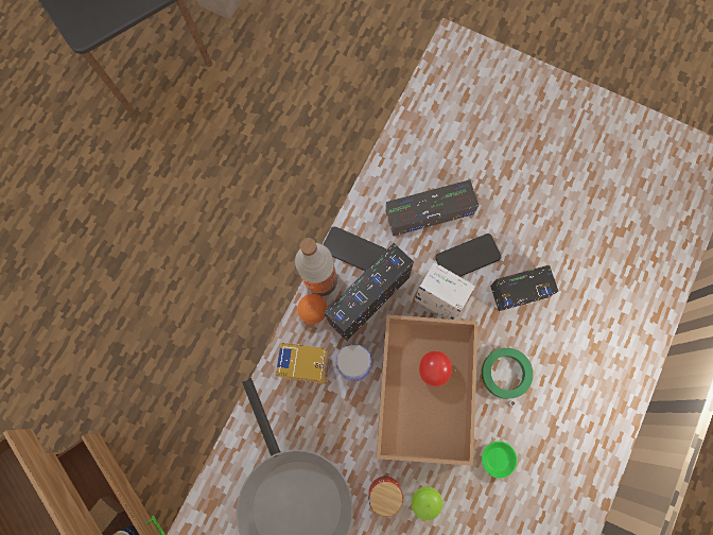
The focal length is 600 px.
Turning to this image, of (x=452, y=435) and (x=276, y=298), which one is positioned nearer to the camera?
(x=452, y=435)

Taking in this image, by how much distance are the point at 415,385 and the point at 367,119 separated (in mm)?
1483

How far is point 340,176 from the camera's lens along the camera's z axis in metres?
2.470

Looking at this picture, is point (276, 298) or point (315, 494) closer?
point (315, 494)

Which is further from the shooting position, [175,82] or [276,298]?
[175,82]

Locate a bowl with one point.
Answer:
[499, 459]

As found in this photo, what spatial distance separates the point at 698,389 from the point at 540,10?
6.688 ft

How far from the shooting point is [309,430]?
132.8 centimetres

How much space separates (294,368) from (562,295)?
0.647 meters

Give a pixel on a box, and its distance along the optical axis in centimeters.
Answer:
(444, 292), 123.1 centimeters

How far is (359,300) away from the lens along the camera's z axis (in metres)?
1.231

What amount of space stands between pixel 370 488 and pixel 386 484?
0.137 ft

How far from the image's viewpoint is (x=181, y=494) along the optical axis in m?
2.199

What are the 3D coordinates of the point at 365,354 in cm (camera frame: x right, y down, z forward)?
(2.0, 18.1, 125.6)

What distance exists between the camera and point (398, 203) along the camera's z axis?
54.13 inches

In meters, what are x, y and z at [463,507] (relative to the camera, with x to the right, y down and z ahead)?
(0.229, 0.516, 1.282)

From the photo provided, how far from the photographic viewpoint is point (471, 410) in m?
1.256

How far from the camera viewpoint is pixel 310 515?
128.3 cm

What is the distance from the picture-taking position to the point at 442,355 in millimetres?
1296
